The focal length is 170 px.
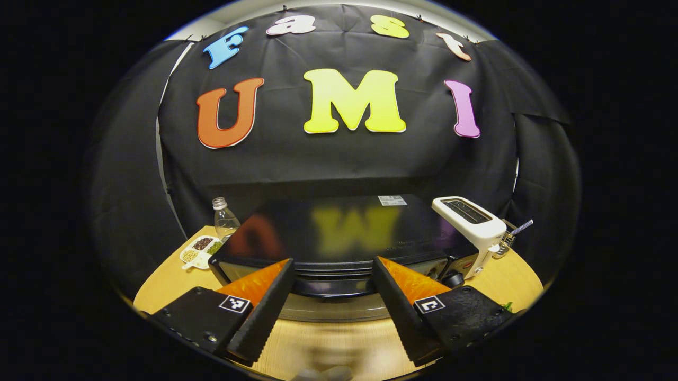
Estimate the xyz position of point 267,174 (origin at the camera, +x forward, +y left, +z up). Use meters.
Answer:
(0.499, 0.219, 0.068)

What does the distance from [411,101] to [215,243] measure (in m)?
0.821

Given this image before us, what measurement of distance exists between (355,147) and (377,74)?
33.1 centimetres

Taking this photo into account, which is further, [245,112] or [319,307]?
[245,112]

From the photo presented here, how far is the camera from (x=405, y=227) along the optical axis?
19.5cm

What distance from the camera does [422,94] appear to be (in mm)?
460

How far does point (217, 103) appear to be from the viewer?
0.419m

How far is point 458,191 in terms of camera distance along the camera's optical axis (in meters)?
0.542

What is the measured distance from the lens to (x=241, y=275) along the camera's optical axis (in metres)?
0.142

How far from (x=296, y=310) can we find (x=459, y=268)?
19.7 centimetres

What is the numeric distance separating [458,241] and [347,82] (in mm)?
576

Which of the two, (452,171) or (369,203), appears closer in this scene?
(369,203)

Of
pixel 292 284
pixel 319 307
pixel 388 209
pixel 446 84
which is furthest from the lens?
pixel 446 84

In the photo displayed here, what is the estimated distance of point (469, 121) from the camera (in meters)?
0.452

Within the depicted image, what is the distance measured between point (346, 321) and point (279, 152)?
1.660ft

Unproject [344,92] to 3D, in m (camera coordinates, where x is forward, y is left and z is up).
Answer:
(0.456, -0.023, 0.375)

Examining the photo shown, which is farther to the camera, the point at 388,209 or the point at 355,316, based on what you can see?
the point at 388,209

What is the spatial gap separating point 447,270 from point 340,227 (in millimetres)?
142

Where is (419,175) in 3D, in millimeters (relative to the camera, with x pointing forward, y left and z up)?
(520, -280, 71)

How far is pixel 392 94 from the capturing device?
0.460 metres

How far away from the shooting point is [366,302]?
0.470 feet

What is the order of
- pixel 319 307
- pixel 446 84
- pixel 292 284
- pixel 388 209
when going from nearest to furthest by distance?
pixel 292 284 < pixel 319 307 < pixel 388 209 < pixel 446 84

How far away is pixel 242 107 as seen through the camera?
17.38 inches
